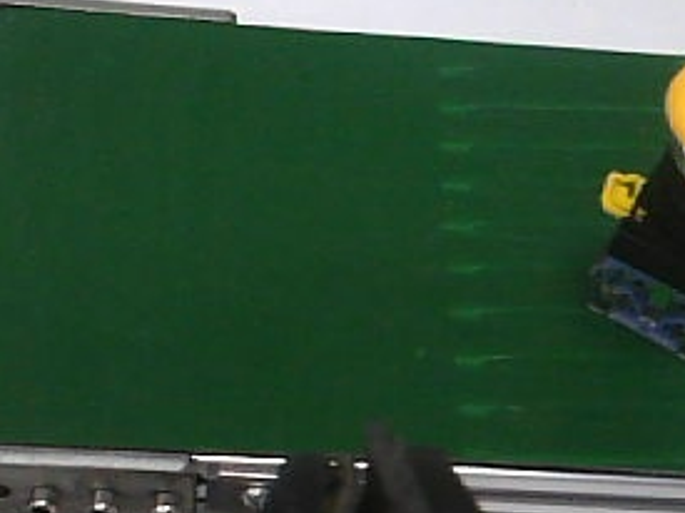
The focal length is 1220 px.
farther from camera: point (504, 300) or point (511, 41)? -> Point (511, 41)
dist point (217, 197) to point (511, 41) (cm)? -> Approximately 19 cm
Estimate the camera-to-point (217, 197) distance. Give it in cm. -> Approximately 34 cm
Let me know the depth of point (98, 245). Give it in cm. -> Approximately 32 cm
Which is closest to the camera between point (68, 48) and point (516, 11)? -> Point (68, 48)
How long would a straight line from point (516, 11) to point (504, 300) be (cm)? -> Approximately 21 cm
